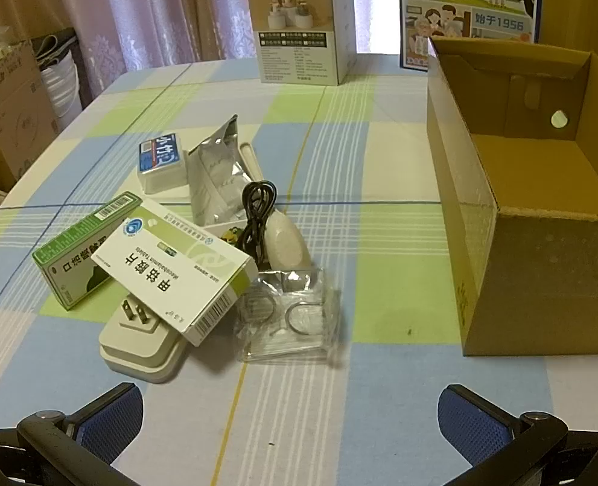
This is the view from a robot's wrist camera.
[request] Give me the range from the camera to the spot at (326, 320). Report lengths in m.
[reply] I'd say 0.333m.
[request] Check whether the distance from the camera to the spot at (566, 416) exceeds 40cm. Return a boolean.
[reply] False
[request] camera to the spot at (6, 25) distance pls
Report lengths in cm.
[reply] Around 143.5cm.
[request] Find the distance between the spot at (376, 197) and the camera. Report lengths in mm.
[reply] 445mm from the camera.
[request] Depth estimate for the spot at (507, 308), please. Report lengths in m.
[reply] 0.259m or so.
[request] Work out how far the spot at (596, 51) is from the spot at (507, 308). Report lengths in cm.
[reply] Roughly 76.8cm in a straight line.
